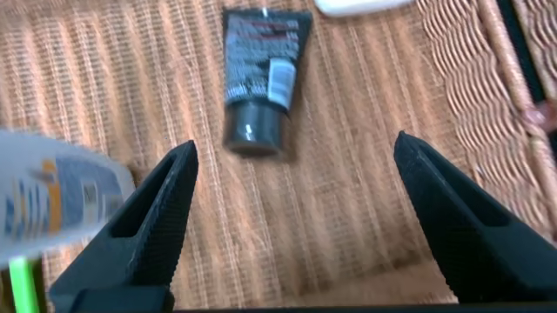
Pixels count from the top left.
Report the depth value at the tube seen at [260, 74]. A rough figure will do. It's 8 inches away.
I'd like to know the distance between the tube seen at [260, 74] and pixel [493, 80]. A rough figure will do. 7 inches
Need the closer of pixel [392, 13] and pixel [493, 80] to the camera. The nearer one is pixel [493, 80].
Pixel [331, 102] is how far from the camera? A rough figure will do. Roughly 10 inches from the viewpoint.
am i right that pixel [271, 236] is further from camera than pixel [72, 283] Yes
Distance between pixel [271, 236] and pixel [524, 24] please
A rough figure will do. They're about 12 inches apart.
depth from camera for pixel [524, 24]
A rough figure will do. Roughly 10 inches from the viewpoint.
